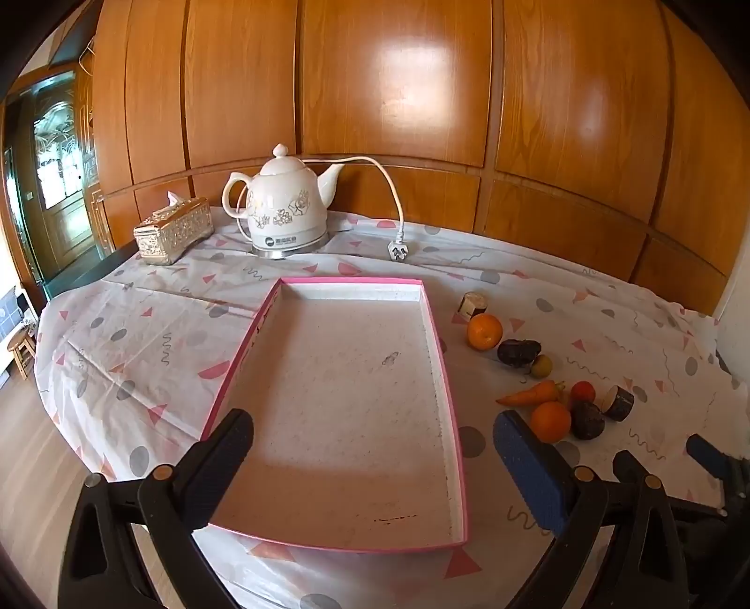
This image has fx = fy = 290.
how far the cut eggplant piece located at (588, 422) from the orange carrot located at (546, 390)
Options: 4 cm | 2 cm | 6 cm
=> 6 cm
